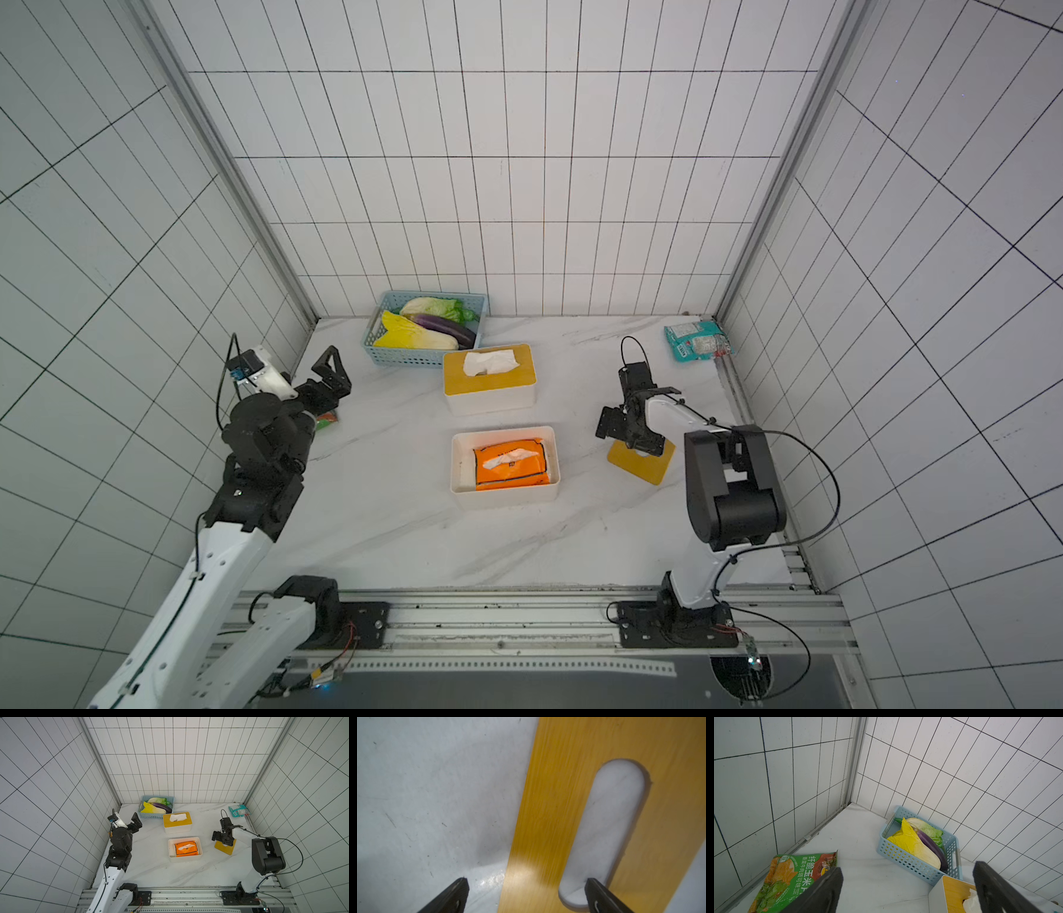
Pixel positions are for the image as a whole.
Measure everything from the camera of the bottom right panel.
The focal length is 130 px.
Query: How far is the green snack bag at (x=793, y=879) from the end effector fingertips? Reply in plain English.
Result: Straight-line range from the fingertips to the green snack bag at (x=793, y=879): 33.3 centimeters.
